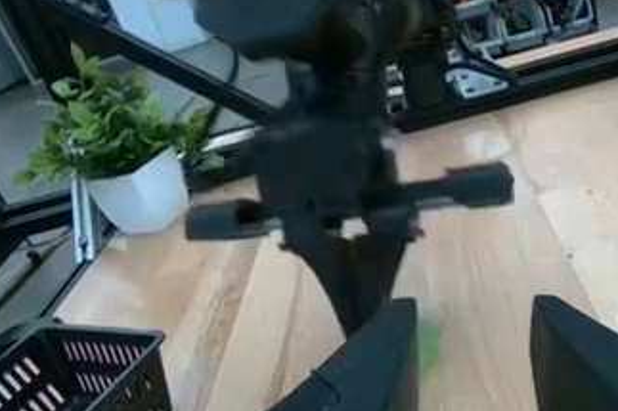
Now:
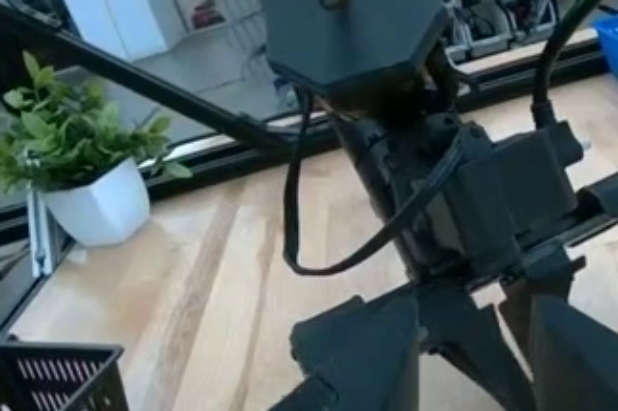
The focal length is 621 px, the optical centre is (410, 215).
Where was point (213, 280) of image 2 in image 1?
[250, 269]
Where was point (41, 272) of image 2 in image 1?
[83, 257]
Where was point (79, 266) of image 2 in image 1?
[120, 253]
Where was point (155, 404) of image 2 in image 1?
[194, 390]
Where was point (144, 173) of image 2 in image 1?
[183, 162]
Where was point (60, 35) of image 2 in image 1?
[105, 26]
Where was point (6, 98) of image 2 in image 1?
[54, 88]
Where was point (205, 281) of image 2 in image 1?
[242, 271]
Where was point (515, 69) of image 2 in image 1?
[553, 65]
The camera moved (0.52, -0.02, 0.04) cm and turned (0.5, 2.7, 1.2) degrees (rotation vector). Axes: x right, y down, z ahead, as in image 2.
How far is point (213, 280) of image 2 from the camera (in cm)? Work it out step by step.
Same point in image 1: (250, 269)
Lens distortion: small
Corrected for the turn = (250, 269) rotated by (-0.5, -2.7, -1.2) degrees = (219, 279)
Parallax in x = 219 - 213 = 6 px, too small to triangulate
Estimated depth ≈ 49.1 cm
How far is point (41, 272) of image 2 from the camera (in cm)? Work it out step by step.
Same point in image 1: (83, 257)
Lens distortion: small
Corrected for the turn = (83, 257) rotated by (-0.5, -2.7, -1.2) degrees = (45, 271)
Parallax in x = 45 - 41 = 4 px, too small to triangulate
Estimated depth ≈ 58.6 cm
